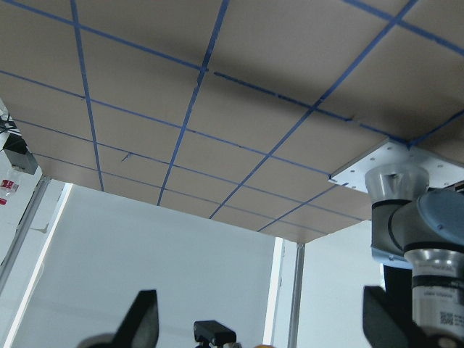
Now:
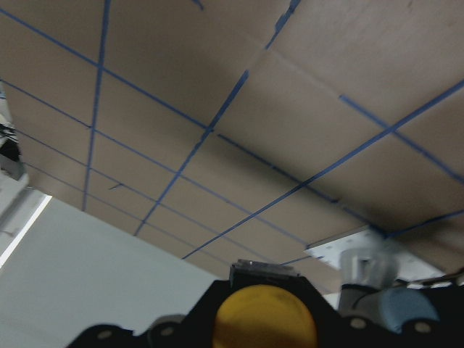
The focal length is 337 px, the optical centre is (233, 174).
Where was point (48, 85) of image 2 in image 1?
[31, 61]
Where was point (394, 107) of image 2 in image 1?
out of view
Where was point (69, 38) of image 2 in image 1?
out of view
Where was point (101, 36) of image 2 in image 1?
out of view
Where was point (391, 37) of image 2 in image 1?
out of view
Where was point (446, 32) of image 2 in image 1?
out of view
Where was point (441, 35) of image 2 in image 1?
out of view
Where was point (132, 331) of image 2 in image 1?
on the gripper
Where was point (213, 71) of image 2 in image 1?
out of view
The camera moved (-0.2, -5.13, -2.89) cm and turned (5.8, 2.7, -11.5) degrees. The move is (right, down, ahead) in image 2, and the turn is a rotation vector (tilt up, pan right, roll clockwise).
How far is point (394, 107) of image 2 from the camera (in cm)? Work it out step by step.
Same point in image 1: out of view, so can't triangulate
Depth by eye ~ 46.6 cm
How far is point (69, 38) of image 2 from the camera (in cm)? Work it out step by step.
Same point in image 1: out of view, so can't triangulate
Depth by eye ~ 57.6 cm
